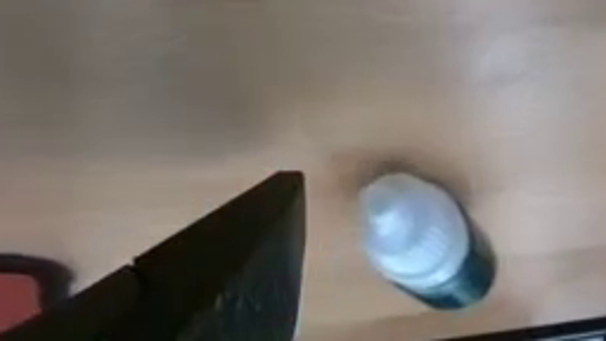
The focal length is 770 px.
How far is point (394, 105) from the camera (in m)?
0.112
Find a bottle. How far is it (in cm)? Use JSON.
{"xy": [427, 245], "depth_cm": 12.7}
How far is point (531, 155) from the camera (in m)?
0.141
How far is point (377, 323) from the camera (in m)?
0.226
